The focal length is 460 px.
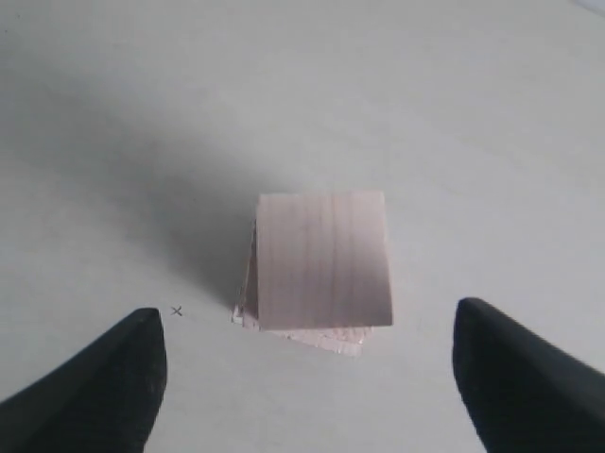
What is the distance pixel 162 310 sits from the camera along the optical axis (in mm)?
349

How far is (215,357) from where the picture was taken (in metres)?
0.344

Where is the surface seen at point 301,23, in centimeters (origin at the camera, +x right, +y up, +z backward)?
(0.0, 15.8, -39.6)

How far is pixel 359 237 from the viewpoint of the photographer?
0.136m

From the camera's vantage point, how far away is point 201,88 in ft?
1.257

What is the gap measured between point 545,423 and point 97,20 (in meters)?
0.423

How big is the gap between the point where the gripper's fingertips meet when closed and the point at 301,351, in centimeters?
23.8

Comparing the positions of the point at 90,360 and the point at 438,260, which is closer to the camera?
the point at 90,360

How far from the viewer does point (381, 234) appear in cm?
13.6

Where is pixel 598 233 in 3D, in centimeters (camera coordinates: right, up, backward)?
(23.4, -2.0, -37.0)

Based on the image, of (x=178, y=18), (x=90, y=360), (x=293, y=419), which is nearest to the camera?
(x=90, y=360)

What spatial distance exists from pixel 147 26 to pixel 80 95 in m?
0.080

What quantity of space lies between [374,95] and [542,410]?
33.2 centimetres

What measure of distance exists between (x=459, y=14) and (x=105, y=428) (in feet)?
1.355

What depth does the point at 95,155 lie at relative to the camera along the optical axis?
14.59 inches

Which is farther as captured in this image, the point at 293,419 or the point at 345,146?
the point at 345,146

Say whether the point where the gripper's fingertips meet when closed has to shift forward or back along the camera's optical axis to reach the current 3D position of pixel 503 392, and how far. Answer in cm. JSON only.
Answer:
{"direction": "back", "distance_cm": 2.5}

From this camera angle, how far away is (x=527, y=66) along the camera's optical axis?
394 mm

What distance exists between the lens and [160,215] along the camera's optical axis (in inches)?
14.29

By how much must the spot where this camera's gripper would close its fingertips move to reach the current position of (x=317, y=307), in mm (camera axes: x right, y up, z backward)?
(3, 6, -11)

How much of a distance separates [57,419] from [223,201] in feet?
0.976

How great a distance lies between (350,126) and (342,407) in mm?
215

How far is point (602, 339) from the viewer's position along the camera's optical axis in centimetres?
35.5

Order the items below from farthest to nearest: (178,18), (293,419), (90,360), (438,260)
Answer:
(178,18)
(438,260)
(293,419)
(90,360)

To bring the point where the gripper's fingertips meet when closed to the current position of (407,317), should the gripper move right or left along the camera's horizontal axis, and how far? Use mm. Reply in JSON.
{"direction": "right", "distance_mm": 79}

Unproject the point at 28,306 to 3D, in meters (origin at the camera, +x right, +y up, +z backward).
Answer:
(-0.201, -0.072, -0.348)
